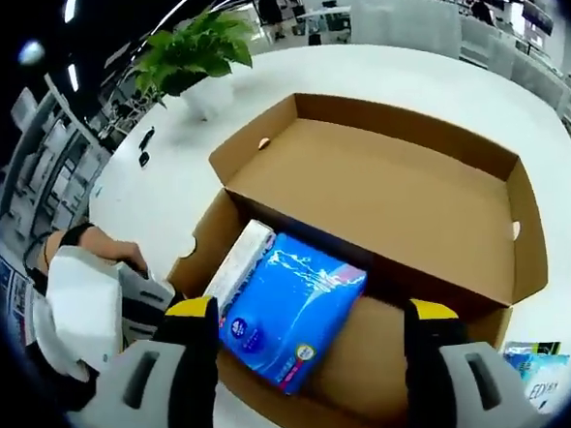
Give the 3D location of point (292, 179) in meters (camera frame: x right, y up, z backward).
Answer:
(0.007, 0.033, -0.193)

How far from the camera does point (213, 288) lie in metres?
0.188

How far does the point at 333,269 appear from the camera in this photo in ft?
0.544

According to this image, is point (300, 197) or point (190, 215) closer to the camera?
point (300, 197)

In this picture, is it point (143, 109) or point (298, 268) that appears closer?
point (298, 268)

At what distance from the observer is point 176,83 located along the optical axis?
1.276ft

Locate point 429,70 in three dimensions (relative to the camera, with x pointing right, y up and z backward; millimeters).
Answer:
(395, 408, -356)

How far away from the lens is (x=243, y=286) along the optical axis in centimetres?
18.9

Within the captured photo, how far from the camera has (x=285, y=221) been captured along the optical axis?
7.05 inches

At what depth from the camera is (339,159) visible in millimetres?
196

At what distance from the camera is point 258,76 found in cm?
60.8

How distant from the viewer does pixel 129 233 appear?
42.2 cm

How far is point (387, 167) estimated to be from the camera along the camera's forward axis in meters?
0.174

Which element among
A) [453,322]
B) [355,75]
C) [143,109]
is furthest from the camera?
[143,109]

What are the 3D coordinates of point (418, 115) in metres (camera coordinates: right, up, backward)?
(0.141, 0.106, -0.166)

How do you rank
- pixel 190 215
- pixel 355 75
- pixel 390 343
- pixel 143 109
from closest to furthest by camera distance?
pixel 390 343
pixel 190 215
pixel 355 75
pixel 143 109

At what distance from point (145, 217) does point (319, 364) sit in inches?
18.84

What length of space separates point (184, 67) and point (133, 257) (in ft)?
1.460

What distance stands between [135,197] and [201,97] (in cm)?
35.1

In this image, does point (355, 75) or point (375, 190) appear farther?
point (355, 75)

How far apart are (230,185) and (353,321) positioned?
19.5cm

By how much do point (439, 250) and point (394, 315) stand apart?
99mm

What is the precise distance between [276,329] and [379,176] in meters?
0.163
